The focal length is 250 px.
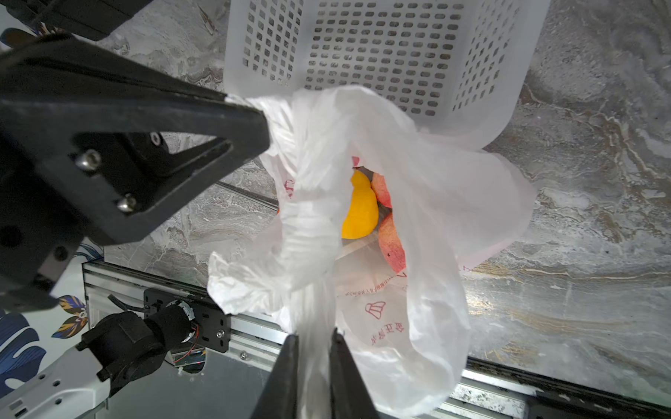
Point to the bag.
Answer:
[414, 220]

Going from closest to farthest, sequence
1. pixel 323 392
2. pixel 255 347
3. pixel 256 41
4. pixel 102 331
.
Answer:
1. pixel 323 392
2. pixel 256 41
3. pixel 102 331
4. pixel 255 347

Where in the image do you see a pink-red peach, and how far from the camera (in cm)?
[389, 243], 26.6 cm

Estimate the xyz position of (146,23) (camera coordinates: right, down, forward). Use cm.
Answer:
(-33.3, -30.6, 40.9)

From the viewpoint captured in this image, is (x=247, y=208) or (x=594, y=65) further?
(x=247, y=208)

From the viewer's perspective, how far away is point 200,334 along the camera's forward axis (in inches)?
16.04

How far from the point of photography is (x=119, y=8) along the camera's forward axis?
1.267ft

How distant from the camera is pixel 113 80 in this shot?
87 mm

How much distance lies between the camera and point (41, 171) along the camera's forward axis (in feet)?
0.266

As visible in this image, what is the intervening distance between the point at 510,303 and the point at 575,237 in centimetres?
9.2

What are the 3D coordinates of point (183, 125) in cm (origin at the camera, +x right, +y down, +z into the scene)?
(-5.8, -3.0, 9.1)

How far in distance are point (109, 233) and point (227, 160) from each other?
6.1cm

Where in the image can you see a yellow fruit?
(360, 212)

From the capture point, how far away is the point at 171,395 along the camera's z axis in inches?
18.08

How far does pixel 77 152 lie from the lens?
0.081 m

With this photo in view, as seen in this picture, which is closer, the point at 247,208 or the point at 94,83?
the point at 94,83

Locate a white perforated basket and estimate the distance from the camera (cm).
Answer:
(376, 46), 31.4 cm

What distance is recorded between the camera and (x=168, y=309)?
0.390 m

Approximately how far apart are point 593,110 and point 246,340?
1.696 ft

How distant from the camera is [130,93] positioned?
8.1 cm

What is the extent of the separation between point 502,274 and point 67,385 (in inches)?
19.85
